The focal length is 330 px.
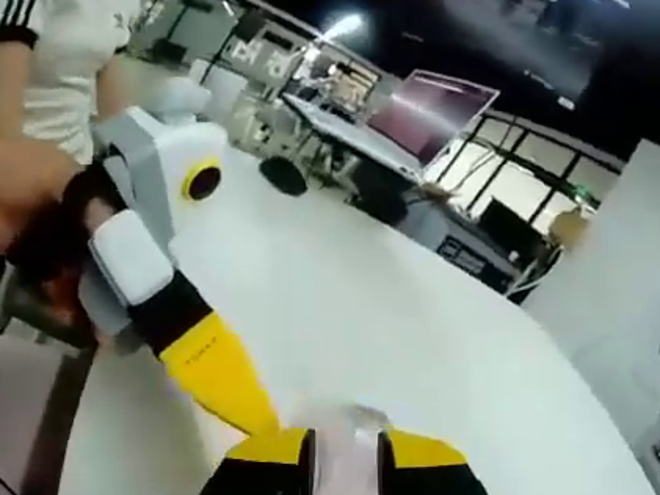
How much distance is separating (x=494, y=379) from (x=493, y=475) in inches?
7.35

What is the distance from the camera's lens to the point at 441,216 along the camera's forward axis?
92.62 inches

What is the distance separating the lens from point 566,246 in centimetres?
221.2

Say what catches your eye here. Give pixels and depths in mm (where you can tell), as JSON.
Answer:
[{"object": "large white table", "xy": [413, 312], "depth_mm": 411}, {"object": "white T-shirt", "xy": [76, 22]}, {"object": "laptop", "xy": [427, 112], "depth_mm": 690}]

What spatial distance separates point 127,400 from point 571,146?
465.3 cm

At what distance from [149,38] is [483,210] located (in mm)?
5897

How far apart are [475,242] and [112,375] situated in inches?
98.95

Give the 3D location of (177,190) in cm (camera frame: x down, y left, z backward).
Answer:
(-3.1, 7.9, -15.8)

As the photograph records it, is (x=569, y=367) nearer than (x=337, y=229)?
No

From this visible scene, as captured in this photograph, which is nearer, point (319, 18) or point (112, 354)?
point (112, 354)

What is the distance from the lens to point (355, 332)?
29.1 cm

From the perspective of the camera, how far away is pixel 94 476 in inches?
3.24

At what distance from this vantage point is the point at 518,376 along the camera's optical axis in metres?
0.445

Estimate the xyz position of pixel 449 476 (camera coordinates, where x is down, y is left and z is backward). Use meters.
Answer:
(0.058, -0.030, -0.065)

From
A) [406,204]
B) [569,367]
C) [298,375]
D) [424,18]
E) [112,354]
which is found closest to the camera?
[112,354]

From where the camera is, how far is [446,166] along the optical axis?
5109 mm

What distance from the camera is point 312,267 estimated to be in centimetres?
35.5

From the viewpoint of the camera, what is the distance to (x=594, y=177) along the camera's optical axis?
2901 mm
